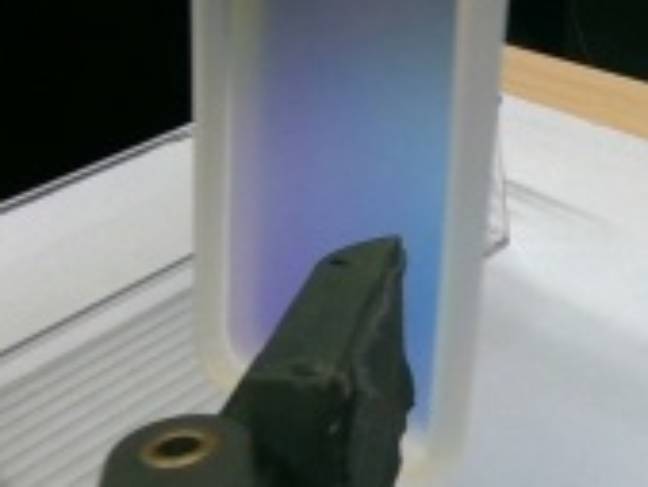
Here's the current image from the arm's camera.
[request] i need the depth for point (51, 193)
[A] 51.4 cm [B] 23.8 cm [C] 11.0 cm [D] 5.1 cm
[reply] A
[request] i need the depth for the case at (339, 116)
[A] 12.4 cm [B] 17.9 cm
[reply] B
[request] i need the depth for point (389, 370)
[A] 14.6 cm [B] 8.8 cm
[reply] B
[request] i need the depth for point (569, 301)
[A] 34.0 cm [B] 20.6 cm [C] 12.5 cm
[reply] A
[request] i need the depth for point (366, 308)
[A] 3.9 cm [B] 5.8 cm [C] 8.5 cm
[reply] C
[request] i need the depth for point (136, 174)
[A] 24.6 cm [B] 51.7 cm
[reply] B
